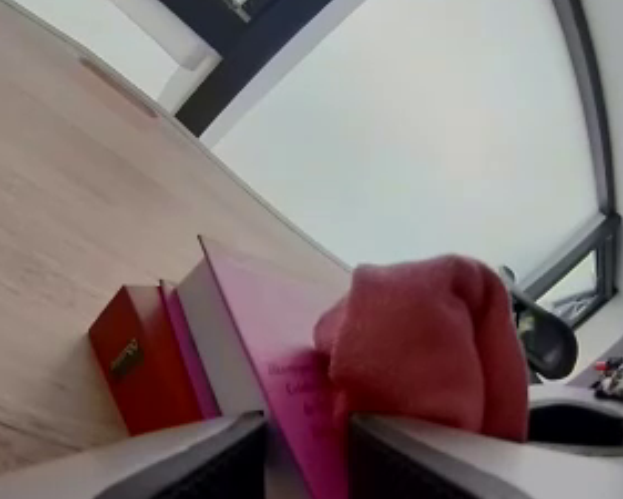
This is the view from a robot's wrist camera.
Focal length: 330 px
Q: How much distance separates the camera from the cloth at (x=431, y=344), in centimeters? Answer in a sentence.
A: The camera sees the cloth at (x=431, y=344) at a depth of 9.4 centimetres.
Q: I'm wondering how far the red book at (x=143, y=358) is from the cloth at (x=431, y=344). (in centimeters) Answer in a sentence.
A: The 3D distance between the cloth at (x=431, y=344) and the red book at (x=143, y=358) comes to 9.9 centimetres.
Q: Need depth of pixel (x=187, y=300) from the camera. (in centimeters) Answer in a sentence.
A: The depth at pixel (x=187, y=300) is 13.4 centimetres.
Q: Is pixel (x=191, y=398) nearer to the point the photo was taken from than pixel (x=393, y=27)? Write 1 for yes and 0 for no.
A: 1
